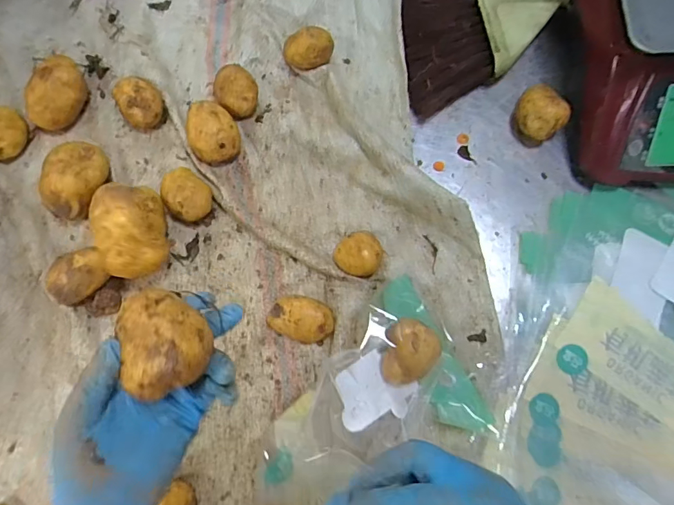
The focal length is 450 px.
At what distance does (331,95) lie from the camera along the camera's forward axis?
51.4 cm

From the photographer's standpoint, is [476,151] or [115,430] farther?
[476,151]

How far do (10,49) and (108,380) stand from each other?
1.625 feet

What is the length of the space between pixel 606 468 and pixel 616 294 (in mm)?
176

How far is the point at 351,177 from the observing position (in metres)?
0.513

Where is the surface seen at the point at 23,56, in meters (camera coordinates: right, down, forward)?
(-0.376, -0.235, 0.539)

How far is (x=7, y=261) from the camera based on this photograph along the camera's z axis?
0.497 metres

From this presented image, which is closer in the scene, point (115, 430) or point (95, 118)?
point (115, 430)

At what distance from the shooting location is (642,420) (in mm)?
458

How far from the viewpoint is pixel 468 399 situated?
0.459 m

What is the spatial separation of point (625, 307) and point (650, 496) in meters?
0.186

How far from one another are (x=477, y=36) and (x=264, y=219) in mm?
322

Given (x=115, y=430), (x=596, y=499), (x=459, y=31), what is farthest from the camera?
(x=459, y=31)

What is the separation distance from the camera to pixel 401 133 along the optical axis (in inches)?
20.62

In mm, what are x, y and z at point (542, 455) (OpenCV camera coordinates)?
(206, 204, 451)

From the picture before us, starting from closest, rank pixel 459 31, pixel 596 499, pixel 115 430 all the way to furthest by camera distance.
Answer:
1. pixel 115 430
2. pixel 596 499
3. pixel 459 31

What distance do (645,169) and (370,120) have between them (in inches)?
11.73

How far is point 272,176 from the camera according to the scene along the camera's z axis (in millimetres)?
523

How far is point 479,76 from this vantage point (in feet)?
1.707

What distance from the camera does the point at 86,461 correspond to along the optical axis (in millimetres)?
264

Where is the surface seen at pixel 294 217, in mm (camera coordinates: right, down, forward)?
(-49, -40, 511)

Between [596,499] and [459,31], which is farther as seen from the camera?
[459,31]

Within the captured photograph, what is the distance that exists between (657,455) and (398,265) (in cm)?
32.2
